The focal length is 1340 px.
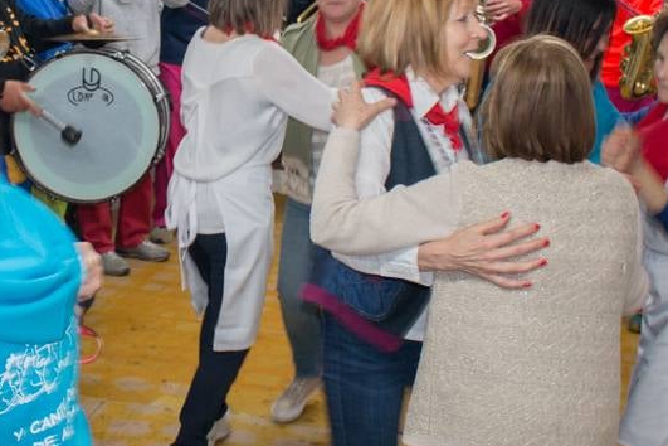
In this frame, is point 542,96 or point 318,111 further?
point 318,111

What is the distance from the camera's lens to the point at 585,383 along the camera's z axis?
266 cm

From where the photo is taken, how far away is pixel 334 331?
3140 mm

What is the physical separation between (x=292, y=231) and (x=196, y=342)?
1.50 meters

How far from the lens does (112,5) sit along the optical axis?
6619 mm

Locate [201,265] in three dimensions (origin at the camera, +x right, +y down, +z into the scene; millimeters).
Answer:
(-414, 133, 4223)

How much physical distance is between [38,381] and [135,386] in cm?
330

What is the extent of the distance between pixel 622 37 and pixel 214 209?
2611mm

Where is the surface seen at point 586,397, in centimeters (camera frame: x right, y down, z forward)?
(47, 33, 266)

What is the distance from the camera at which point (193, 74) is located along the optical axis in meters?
4.11

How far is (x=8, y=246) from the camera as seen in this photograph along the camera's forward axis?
185 cm

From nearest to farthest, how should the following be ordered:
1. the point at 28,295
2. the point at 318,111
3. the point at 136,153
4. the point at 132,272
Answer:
the point at 28,295, the point at 318,111, the point at 136,153, the point at 132,272

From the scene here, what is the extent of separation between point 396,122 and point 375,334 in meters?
0.48

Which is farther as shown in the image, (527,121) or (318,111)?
(318,111)

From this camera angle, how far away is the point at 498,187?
8.67ft

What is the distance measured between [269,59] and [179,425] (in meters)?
1.41

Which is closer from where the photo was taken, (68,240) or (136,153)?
(68,240)

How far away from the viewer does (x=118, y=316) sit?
590 cm

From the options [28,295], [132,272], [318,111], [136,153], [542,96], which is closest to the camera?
[28,295]

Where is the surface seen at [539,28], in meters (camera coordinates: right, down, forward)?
(0.57, -0.54, 3.82)

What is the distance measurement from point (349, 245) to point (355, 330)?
306 mm

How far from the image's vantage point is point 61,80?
17.7ft

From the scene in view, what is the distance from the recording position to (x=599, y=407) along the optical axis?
268 centimetres
